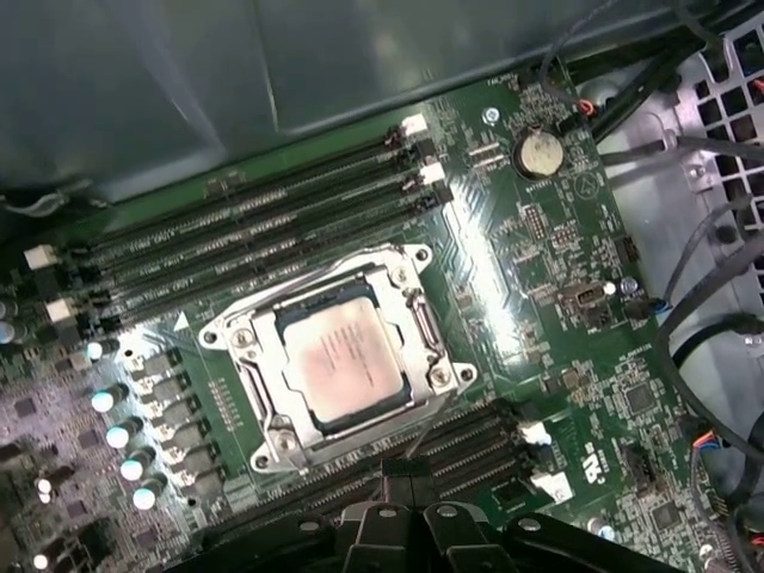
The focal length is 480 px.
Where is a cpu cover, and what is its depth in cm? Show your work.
Position in the image: (419, 325)
Edge pixels: (247, 394), (435, 318)
Size in the image = sqrt((435 - 247)^2 + (394 - 318)^2) = 203 px
Actual size: about 8.4 cm
Distance = focal length * actual size / size in the image = 480 * 8.4 / 203 = 19.9 cm
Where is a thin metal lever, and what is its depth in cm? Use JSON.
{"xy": [432, 419], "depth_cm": 20.5}
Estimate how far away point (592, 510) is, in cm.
21.8
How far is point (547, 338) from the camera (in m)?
0.214
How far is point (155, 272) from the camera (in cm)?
18.8
